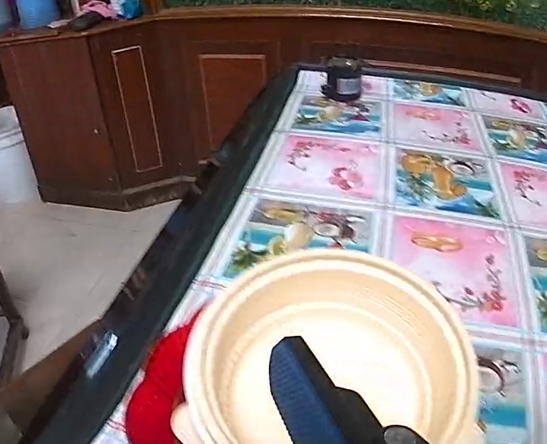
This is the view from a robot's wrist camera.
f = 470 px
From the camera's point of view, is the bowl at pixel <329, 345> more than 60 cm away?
No.

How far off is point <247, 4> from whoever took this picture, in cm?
139

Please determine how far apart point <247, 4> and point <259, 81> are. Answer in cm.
26

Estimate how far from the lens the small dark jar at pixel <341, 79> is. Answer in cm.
68

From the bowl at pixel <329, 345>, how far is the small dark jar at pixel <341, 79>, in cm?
51

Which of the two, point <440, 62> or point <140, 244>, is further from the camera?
point <140, 244>

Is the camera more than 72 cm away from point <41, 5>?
Yes.

